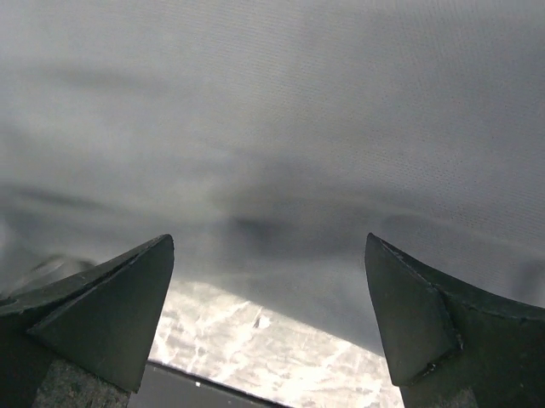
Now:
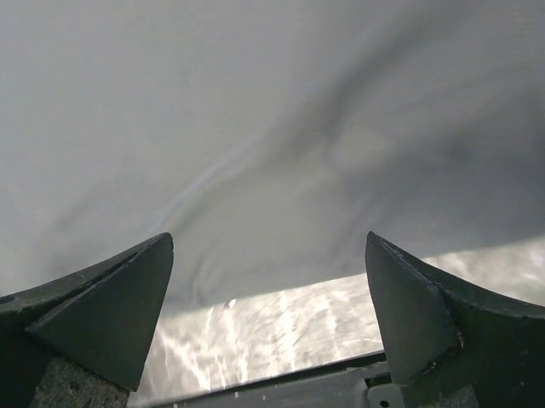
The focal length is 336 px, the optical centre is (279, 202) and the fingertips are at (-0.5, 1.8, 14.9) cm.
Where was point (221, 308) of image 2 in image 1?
[245, 321]
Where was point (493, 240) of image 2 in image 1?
out of view
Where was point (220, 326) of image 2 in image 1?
[229, 332]
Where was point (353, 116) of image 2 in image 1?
out of view
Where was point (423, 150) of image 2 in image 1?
out of view
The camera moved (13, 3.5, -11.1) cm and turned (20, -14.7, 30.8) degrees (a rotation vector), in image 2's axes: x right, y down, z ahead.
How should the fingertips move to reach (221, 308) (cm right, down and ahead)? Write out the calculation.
Same point in image 1: (245, 321)
Lens distortion: small
Without the rotation = (245, 321) rotated by (-20, 14.7, -30.8) degrees = (451, 456)
Shift in x = 451 - 221 = 230 px
Pixels from centre = 451 - 279 = 172 px
Depth = (focal length * move right - pixels from centre * move ahead) / shift = (336 * 13 - 172 * (-11.1)) / 230 = (4368 - (-1909.2)) / 230 = 6277.2 / 230 = 27.3 cm
Right of the camera = (x - centre x) * depth / focal length = (221 - 279) * 27.3 / 336 = -4.7 cm
Down from the camera = (y - centre y) * depth / focal length = (308 - 202) * 27.3 / 336 = 8.6 cm
From the fingertips = (right, down, depth) - fingertips = (-4.7, 8.6, 27.3) - (-0.5, 1.8, 14.9) = (-4.2, 6.8, 12.4) cm
Is that point where the fingertips would close? no
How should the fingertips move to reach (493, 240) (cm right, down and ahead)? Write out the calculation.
Same point in image 1: out of view, so can't triangulate
Estimated depth ≈ 19.2 cm
Right of the camera ≈ 12.4 cm
Down from the camera ≈ 2.2 cm
From the fingertips = (right, down, depth) - fingertips = (12.4, 2.2, 19.2) - (-0.5, 1.8, 14.9) = (12.9, 0.4, 4.3) cm
Is that point where the fingertips would close? no
